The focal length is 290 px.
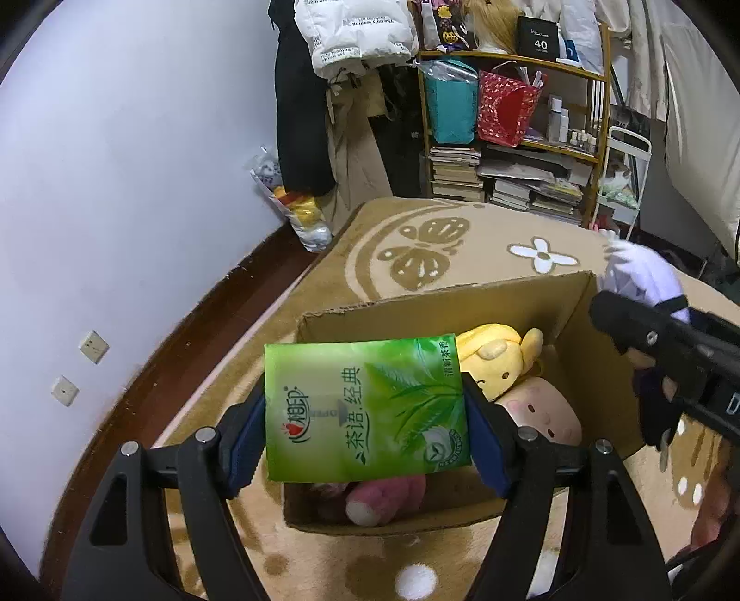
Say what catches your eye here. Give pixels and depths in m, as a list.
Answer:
- green tissue pack (365, 407): 0.091 m
- yellow plush (495, 360): 0.195 m
- cardboard box (596, 370): 0.179 m
- pink plush (388, 498): 0.126 m
- pink-faced cushion toy (541, 411): 0.169 m

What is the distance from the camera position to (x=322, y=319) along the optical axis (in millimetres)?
197

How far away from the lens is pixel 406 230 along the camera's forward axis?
1.540 feet

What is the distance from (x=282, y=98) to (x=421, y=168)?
23.54 inches

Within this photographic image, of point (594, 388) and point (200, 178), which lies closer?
point (594, 388)

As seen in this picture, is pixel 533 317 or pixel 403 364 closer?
pixel 403 364

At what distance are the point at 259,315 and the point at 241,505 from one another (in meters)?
0.90

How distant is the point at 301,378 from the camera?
95 mm

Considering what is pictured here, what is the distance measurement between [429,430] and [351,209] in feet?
3.62

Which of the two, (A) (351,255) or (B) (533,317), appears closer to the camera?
(B) (533,317)

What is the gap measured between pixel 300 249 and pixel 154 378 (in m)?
0.85

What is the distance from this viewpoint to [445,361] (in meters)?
0.10

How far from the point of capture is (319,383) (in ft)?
0.31

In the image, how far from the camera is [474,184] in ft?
3.18

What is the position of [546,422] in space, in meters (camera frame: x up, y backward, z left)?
(-0.087, -0.162, -0.130)

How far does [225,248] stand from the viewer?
3.308 ft

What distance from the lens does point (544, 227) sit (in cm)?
41.5

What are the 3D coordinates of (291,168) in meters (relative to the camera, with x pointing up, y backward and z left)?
(0.473, -0.901, 0.263)
